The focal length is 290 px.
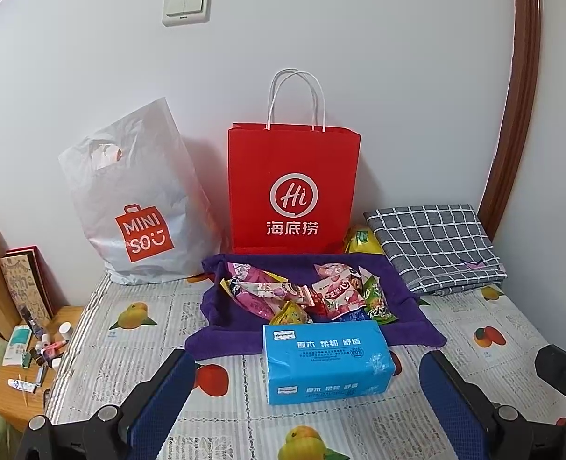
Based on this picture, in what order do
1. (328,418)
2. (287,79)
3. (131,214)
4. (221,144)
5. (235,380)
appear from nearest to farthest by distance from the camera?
(328,418) → (235,380) → (131,214) → (287,79) → (221,144)

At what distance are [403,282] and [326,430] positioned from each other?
312 mm

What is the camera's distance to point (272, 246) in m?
0.55

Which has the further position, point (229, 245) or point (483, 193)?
point (483, 193)

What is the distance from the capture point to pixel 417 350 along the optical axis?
378 millimetres

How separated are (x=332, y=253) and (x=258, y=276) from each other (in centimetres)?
18.9

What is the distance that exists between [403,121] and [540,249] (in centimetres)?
48.0

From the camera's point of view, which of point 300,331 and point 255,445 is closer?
point 255,445

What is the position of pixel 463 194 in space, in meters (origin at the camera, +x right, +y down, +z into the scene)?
(0.484, -0.112, 0.671)

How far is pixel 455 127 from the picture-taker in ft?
1.91

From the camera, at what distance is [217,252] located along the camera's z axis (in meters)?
0.55

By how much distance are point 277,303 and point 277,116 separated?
0.35 metres

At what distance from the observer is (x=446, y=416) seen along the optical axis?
7.0cm

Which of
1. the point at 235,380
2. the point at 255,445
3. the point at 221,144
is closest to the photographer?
the point at 255,445

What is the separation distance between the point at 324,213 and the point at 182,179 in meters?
0.26

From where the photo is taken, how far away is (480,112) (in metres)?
0.56

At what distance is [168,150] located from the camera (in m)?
0.41

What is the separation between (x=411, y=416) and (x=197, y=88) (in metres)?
0.63

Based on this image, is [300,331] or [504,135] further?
[504,135]

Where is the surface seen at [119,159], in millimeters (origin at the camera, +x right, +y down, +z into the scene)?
(-243, -112, 369)

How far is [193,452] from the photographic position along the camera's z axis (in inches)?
9.13

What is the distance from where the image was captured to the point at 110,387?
0.29 meters

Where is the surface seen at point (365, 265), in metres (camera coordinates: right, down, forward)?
(0.165, 0.068, 0.552)
